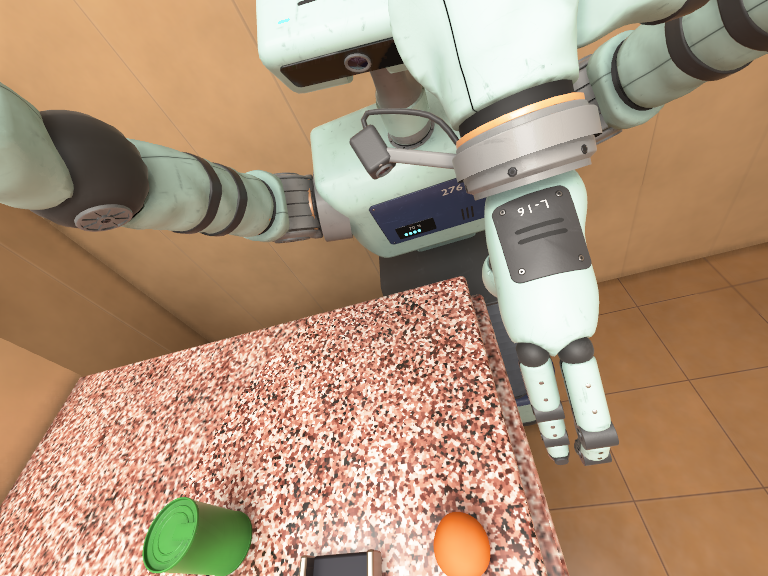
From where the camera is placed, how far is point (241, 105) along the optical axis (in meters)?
0.856

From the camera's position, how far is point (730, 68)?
0.994 ft

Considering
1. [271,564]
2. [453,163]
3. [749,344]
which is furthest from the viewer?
[749,344]

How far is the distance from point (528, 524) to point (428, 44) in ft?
1.267

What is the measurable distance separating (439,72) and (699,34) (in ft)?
0.976

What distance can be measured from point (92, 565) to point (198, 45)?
956 millimetres

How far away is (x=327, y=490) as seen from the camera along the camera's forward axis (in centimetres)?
40.0

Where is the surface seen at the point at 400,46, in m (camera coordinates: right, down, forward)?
(0.008, -0.112, 0.159)

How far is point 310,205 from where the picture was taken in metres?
0.539

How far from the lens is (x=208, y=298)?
138.0cm

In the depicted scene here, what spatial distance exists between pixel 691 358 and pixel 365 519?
4.137 feet

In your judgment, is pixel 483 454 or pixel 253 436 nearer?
pixel 483 454

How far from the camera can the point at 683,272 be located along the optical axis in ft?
4.263

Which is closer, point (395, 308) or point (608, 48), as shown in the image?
point (608, 48)

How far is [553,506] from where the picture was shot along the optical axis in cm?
99.3

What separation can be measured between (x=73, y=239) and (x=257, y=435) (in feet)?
3.752

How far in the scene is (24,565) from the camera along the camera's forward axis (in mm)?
477

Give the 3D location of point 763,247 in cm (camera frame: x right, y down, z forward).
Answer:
(139.5, -14.9, 125.6)

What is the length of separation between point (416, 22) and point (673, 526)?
1.272 meters

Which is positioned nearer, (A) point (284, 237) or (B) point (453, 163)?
(B) point (453, 163)

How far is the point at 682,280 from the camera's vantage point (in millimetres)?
1281

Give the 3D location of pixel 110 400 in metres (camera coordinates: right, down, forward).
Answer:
(-0.513, 0.211, 0.641)

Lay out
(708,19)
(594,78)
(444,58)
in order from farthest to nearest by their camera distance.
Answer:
(594,78), (708,19), (444,58)
